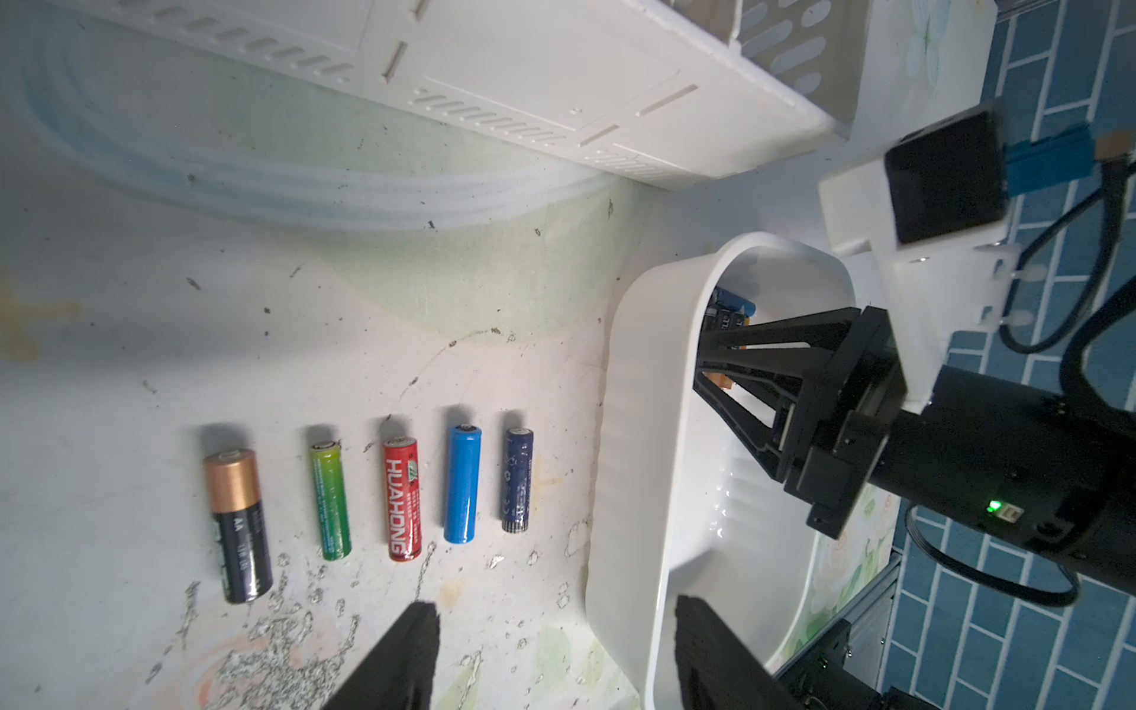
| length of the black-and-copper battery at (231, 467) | 2 inches |
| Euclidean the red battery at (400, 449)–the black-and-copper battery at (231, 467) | 2 inches |
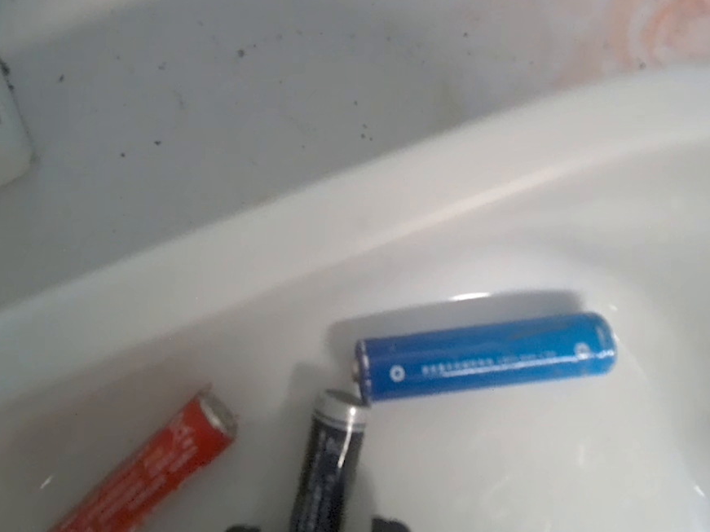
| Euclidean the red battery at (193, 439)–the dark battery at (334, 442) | 1 inch |
